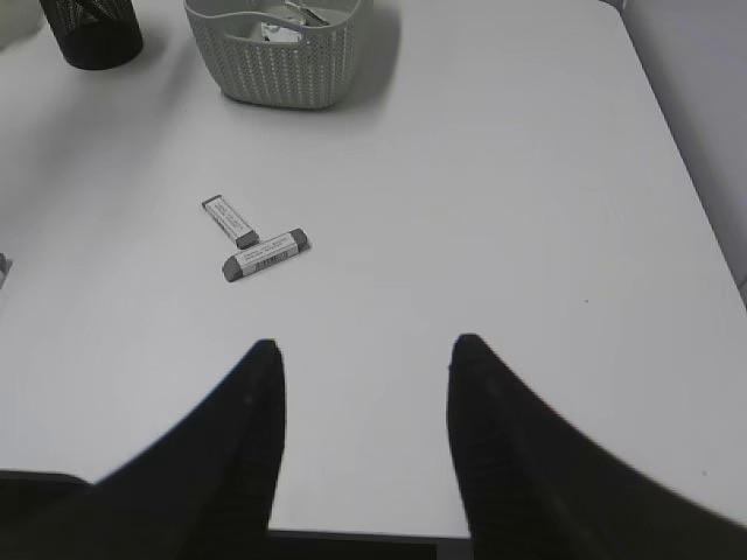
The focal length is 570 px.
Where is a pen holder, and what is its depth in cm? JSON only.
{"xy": [97, 32], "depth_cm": 53.5}
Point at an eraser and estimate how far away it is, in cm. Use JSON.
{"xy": [239, 232], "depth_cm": 42.4}
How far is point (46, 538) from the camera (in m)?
0.06
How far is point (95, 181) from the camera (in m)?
0.47
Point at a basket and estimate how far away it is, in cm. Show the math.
Pixel: (307, 72)
Opposite edges: (202, 54), (361, 54)
Apparent size = 361 - 202 = 159 px
True size ≈ 13.7 cm
Distance = focal length · true size / apparent size = 570 · 13.7 / 159 = 49.1 cm
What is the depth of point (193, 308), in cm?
39.5
